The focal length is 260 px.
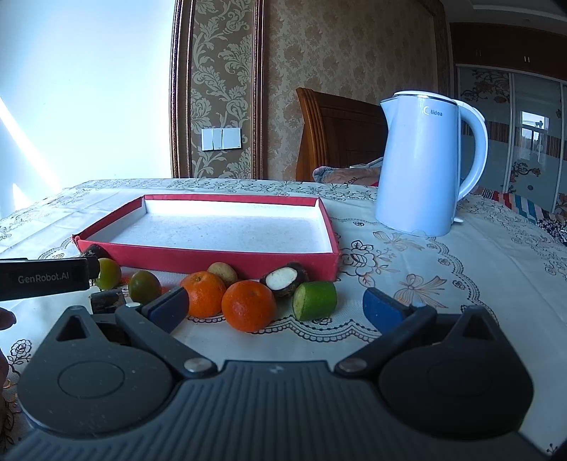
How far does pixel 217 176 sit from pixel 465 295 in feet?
3.26

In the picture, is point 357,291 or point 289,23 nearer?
point 357,291

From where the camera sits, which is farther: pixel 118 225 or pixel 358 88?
pixel 358 88

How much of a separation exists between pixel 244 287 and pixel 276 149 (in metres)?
1.13

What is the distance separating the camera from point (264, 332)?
197mm

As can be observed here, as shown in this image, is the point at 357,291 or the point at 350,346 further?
the point at 357,291

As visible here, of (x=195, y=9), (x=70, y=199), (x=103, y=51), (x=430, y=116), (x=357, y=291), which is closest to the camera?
(x=357, y=291)

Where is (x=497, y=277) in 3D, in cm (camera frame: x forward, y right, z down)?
(24.5, 28.4, 6.9)

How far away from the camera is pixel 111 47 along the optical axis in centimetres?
69.1

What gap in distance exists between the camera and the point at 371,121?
147.1 cm

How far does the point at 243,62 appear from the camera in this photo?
961mm

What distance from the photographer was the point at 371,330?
7.71 inches

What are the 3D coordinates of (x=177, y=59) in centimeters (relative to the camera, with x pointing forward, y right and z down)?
(80.2, -36.8, -61.9)

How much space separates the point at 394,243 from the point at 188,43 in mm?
989

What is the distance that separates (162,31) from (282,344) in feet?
3.63

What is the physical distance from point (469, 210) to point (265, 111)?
36.85 inches

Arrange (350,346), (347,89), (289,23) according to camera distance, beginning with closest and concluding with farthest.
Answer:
(350,346) → (289,23) → (347,89)

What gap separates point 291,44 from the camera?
110.3cm

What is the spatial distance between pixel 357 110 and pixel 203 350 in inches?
60.90

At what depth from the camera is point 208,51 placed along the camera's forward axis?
86.3cm

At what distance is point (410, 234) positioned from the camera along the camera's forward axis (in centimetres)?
37.7

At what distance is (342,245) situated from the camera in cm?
34.2

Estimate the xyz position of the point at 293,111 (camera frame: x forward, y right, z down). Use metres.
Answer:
(1.237, 0.088, -0.561)
